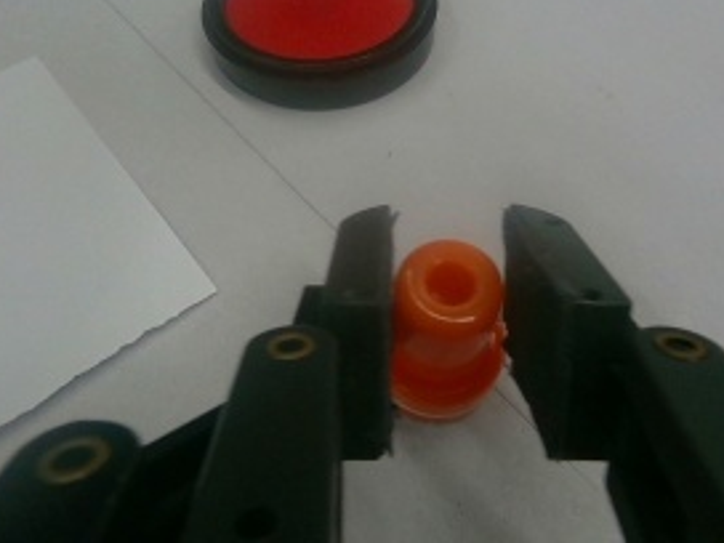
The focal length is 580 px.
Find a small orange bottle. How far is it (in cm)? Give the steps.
Position in the image: (448, 358)
Endpoints: (448, 240), (448, 419)
Size in the image = 419 - 240 = 179 px
True size ≈ 2.9 cm
Distance = focal length × true size / size in the image = 580 × 2.9 / 179 = 9.4 cm
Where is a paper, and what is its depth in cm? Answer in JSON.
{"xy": [11, 259], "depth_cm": 13.6}
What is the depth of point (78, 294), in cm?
13.1
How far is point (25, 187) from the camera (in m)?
0.147
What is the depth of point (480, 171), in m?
0.152
